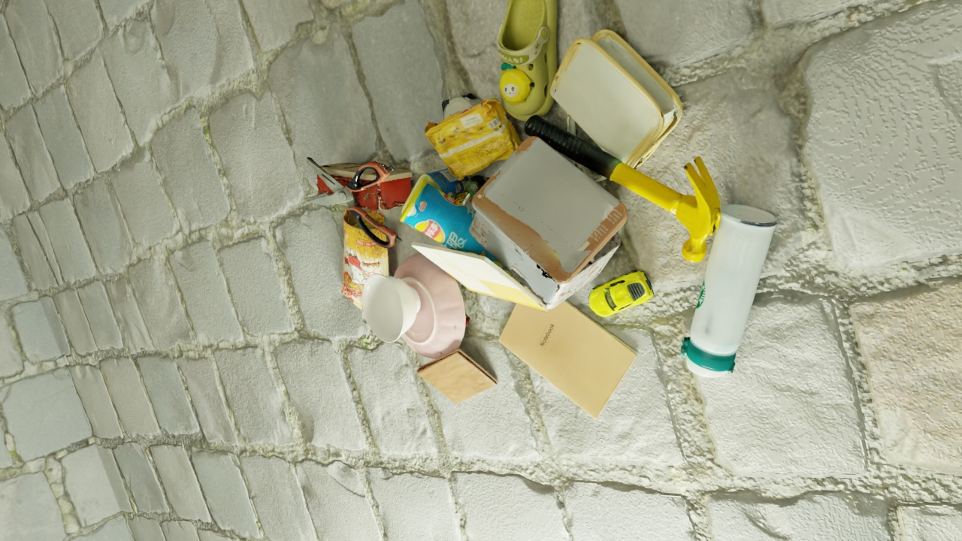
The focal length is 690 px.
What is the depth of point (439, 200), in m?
1.082
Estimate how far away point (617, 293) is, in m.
0.975
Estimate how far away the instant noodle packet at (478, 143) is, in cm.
102.5
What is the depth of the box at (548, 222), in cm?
93.4
